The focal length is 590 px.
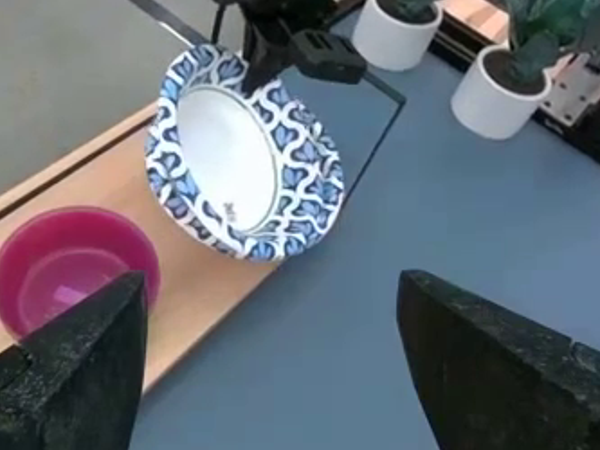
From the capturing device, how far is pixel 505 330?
84 mm

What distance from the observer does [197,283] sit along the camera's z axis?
0.50 metres

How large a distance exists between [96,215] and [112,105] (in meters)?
1.30

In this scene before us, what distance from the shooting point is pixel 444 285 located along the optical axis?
0.10 m

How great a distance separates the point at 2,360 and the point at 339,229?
581 mm

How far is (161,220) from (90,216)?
3.67 inches

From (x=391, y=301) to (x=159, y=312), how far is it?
24.8 centimetres

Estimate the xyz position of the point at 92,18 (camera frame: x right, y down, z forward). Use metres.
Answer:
(-0.672, -0.671, 1.792)

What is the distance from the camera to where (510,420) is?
0.08 metres

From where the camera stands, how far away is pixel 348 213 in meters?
0.66

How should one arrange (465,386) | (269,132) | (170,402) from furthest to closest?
1. (269,132)
2. (170,402)
3. (465,386)

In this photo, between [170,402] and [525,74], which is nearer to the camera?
[170,402]

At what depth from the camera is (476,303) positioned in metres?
0.10

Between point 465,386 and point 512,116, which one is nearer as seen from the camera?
point 465,386

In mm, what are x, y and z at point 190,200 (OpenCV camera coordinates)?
(-84, -18, 435)

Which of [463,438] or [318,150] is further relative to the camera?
[318,150]

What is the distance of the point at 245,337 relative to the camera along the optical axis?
53.9cm

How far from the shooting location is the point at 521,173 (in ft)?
2.54

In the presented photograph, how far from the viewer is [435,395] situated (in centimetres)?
9.6

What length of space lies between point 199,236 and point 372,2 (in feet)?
1.54

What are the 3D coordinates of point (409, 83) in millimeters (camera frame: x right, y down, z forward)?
(148, -195, 819)

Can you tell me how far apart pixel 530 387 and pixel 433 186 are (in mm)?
662

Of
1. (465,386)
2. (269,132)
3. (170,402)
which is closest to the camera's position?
(465,386)
